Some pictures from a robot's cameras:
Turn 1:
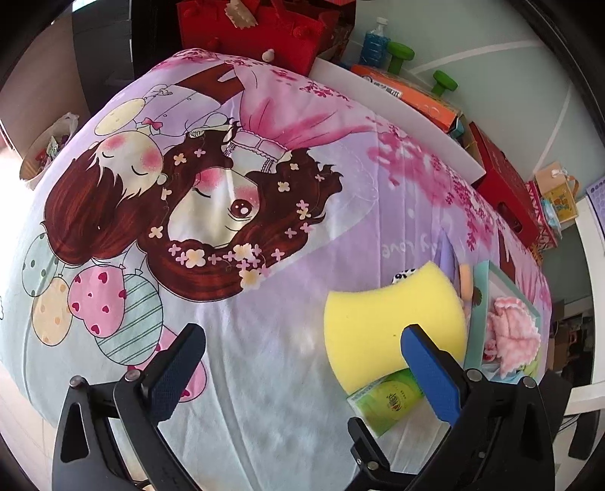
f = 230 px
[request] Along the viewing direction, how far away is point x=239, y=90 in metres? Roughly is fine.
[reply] Roughly 0.24m
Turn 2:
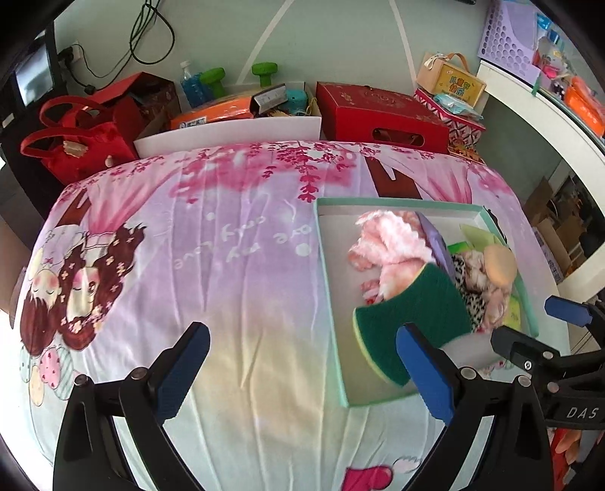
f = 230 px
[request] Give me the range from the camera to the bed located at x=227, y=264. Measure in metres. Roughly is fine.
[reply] Roughly 0.25m
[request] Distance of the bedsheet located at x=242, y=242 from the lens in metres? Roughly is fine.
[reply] Roughly 0.27m
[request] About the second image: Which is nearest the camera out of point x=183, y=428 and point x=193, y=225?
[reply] Point x=183, y=428
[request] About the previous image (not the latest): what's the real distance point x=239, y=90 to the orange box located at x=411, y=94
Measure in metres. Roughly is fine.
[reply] Roughly 0.31m
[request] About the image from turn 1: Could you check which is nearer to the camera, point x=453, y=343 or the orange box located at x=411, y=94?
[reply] Point x=453, y=343
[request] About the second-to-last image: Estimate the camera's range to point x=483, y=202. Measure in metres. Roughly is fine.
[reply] Roughly 0.36m
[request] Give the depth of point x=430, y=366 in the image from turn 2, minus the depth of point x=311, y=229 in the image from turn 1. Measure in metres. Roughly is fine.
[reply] -0.14m
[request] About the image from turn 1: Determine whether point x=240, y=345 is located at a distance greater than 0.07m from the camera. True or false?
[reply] True
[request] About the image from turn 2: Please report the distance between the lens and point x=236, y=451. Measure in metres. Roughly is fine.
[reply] Roughly 0.15m
